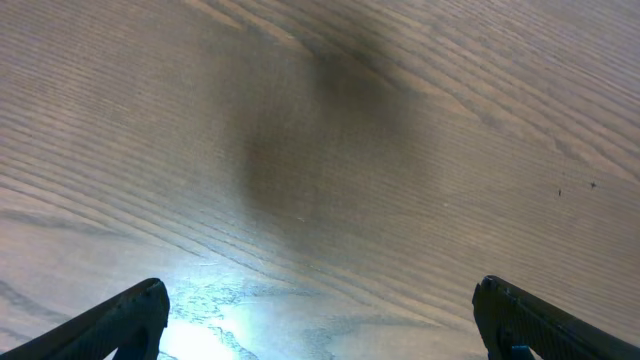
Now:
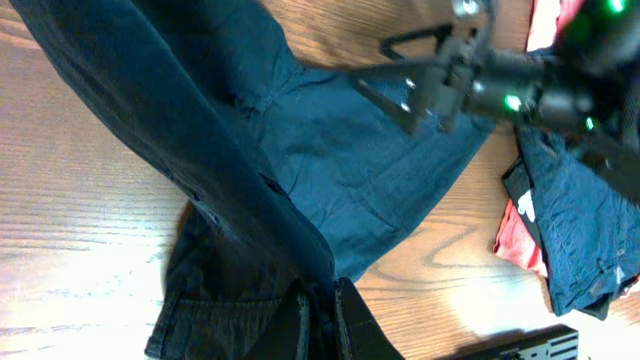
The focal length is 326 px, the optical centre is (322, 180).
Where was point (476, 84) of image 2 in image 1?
out of view
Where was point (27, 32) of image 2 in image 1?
[228, 9]
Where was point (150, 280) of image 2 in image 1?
[250, 320]
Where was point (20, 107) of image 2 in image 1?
[193, 77]
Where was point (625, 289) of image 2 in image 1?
out of view
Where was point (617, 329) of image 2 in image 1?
out of view
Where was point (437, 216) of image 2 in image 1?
out of view
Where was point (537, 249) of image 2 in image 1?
out of view
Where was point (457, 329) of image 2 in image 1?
out of view
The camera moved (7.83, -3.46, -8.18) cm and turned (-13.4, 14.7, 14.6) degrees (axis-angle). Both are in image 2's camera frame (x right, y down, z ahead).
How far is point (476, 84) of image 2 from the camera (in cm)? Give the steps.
In image 1: out of view, so can't triangulate
Estimated depth: about 26.3 cm
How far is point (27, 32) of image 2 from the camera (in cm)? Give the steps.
In image 1: (228, 9)
Lens distortion: small
Without the rotation = (228, 9) rotated by (13.4, -14.7, -14.6) degrees = (31, -87)
Parallax in y = -87 - 32 = -119 px
Pixels from centre = -87 - 180 = -267 px
Depth = (focal length * move down - pixels from centre * move ahead) / parallax = (326 * (-3.46) - (-267) * (-8.18)) / (-119) = (-1127.96 - 2184.06) / (-119) = -3312.02 / (-119) = 27.8 cm
